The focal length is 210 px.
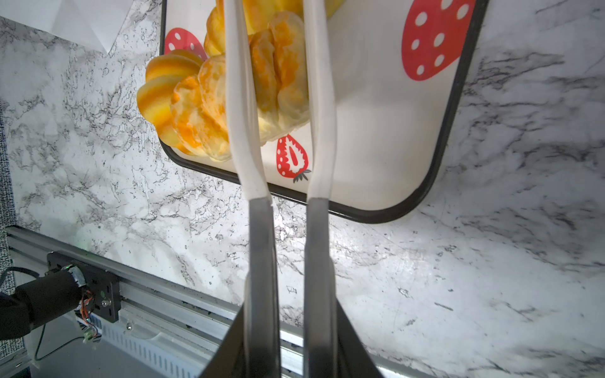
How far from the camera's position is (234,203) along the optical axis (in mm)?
223

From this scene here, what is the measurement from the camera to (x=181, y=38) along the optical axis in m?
0.219

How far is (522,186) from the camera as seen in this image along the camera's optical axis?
13.3 cm

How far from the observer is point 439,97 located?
0.452 ft

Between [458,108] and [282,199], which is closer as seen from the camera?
[458,108]

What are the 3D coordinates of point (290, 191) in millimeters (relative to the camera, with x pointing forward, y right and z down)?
(180, -2, 8)

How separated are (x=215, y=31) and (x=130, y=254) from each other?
306 mm

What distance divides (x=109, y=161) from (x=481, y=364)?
1.479ft

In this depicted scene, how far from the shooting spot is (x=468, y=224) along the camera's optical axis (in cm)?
14.6

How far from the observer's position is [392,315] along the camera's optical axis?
172 millimetres

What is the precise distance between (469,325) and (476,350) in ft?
0.059

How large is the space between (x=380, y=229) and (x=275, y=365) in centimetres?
13.0

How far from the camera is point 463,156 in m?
0.143

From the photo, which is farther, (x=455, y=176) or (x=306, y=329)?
(x=455, y=176)

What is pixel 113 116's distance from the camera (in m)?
0.287

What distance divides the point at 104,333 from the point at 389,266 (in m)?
0.466

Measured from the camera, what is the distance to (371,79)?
0.516 feet

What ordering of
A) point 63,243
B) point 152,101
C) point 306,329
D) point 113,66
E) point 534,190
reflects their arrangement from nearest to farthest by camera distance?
point 306,329 < point 534,190 < point 152,101 < point 113,66 < point 63,243

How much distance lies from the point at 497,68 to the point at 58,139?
22.19 inches

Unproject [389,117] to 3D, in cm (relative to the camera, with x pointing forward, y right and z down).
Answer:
(15.5, 7.0, -4.4)

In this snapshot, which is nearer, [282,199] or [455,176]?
[455,176]

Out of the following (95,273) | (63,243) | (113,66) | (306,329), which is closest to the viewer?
(306,329)

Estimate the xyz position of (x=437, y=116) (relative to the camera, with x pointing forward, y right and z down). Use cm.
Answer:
(13.9, 9.5, -4.0)
